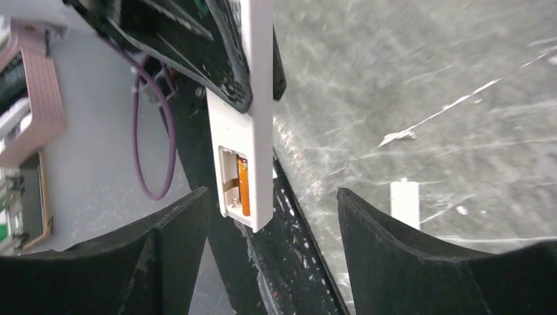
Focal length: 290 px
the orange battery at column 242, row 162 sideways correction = left 1.9 centimetres
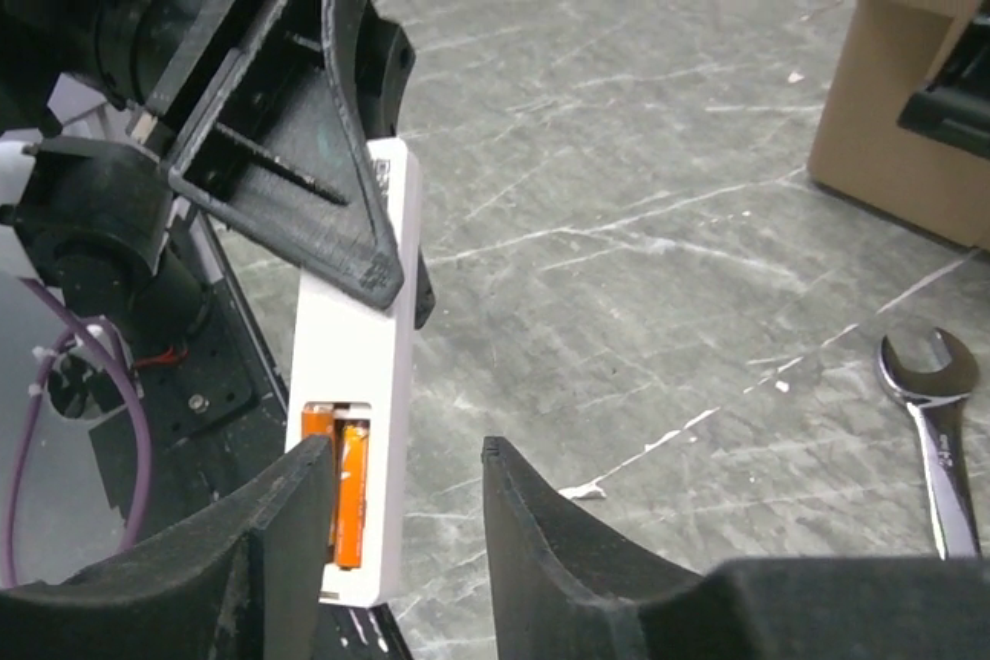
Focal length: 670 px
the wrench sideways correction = right 27.5 centimetres
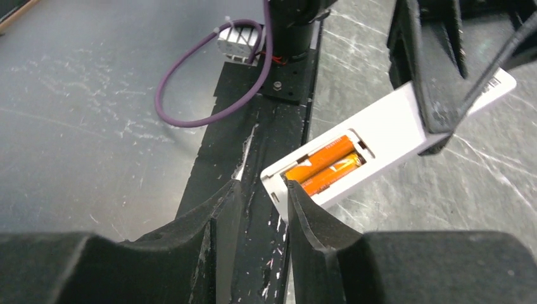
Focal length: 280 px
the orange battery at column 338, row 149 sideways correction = right 4.2 centimetres
